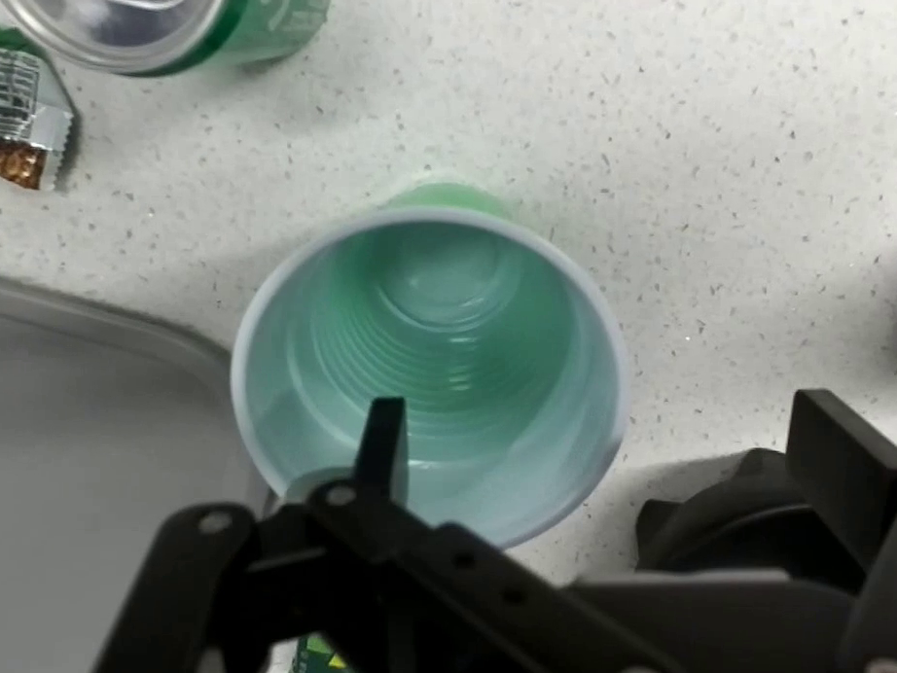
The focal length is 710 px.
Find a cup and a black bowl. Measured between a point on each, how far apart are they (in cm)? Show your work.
Cup: pixel (459, 389), depth ≈ 24.3 cm
Black bowl: pixel (740, 516), depth ≈ 24.9 cm
Difference in the image plane ≈ 10.8 cm
Depth difference = 24.9 − 24.3 = 0.6 cm
Distance = √(difference in the image plane² + depth difference²) = √(10.8² + 0.6²) = 10.8 cm
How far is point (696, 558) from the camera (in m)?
0.254
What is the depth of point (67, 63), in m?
0.247
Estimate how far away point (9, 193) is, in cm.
26.5
